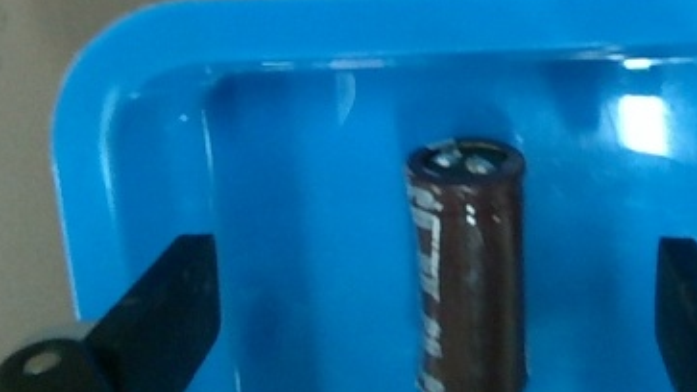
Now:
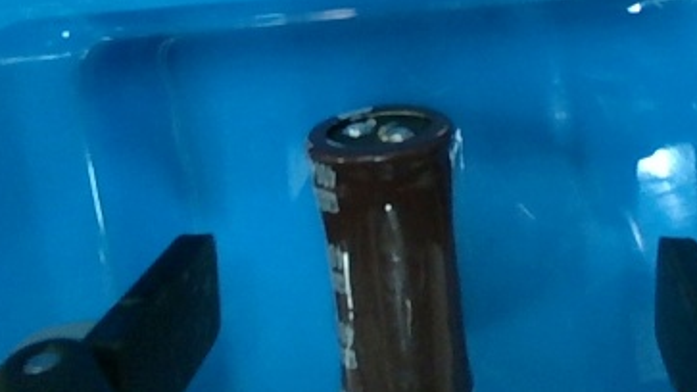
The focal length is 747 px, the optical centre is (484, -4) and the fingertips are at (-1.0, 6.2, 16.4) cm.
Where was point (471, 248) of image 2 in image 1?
[535, 262]
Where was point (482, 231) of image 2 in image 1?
[543, 247]
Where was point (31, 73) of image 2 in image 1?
[178, 102]
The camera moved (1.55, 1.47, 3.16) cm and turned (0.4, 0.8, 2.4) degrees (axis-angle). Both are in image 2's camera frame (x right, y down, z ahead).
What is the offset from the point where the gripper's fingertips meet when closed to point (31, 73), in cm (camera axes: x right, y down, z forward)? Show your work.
Same point in image 1: (178, 102)
Lens distortion: small
Corrected for the turn = (178, 102) rotated by (-0.4, -0.8, -2.4) degrees = (170, 121)
Shift in x = 170 - 31 = 139 px
Pixels from centre = 170 - 484 = -314 px
Depth = (focal length * move right - pixels from centre * move ahead) / shift = (747 * 1.55 - (-314) * 3.16) / 139 = (1157.85 - (-992.24)) / 139 = 2150.09 / 139 = 15.5 cm
Right of the camera = (x - centre x) * depth / focal length = (31 - 484) * 15.5 / 747 = -9.4 cm
Down from the camera = (y - centre y) * depth / focal length = (73 - (-4)) * 15.5 / 747 = 1.6 cm
Offset = (right, down, depth) - fingertips = (-9.4, 1.6, 15.5) - (-1.0, 6.2, 16.4) = (-8.4, -4.6, -0.9) cm
If I closed now, would that point be between the fingertips? no
